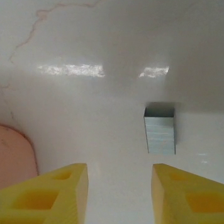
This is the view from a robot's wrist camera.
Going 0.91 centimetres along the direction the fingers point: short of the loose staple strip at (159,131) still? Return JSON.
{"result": true}
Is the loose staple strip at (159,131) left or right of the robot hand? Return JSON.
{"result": "right"}
